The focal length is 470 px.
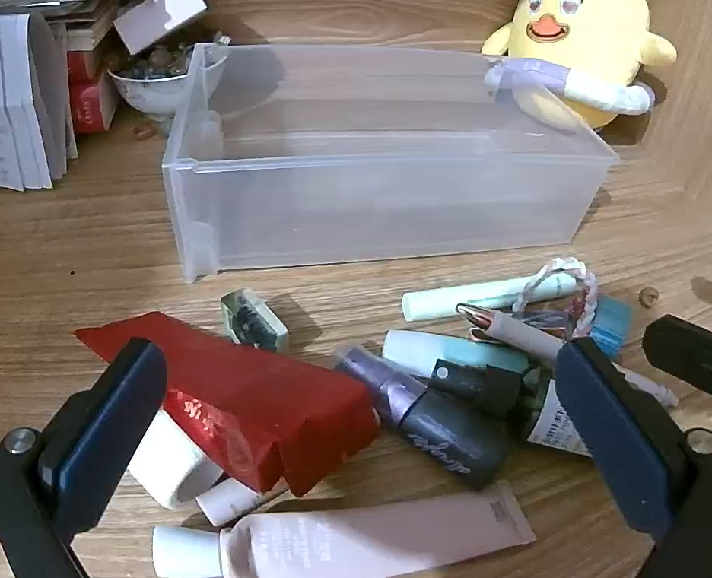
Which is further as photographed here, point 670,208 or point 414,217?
point 670,208

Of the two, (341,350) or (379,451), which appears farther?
(341,350)

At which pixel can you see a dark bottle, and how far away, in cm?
(453, 433), 17.7 cm

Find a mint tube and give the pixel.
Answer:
[476,300]

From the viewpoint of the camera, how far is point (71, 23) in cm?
24.8

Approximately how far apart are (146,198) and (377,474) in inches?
8.92

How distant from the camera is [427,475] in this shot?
0.619 feet

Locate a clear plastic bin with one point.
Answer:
(377, 182)

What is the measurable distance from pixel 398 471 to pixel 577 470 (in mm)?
84

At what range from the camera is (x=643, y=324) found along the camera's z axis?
0.254 m

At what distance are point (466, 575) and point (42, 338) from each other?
0.228 metres

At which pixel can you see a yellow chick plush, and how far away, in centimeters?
(583, 52), 33.1 centimeters

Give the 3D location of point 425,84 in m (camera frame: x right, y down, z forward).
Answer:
(0.057, -0.164, 0.349)

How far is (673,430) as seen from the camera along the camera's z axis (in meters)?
0.069

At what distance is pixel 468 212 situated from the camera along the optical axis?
0.254 meters

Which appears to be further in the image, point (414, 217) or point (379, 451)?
point (414, 217)

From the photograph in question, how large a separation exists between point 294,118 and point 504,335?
0.245 meters

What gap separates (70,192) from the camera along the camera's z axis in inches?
11.22

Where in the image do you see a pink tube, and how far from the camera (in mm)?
(362, 543), 156 mm

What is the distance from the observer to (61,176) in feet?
0.960

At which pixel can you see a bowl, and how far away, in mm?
[164, 83], 303 mm

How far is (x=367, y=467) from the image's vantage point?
0.190 meters

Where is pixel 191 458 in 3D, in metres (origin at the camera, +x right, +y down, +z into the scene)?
(-0.056, 0.061, 0.149)
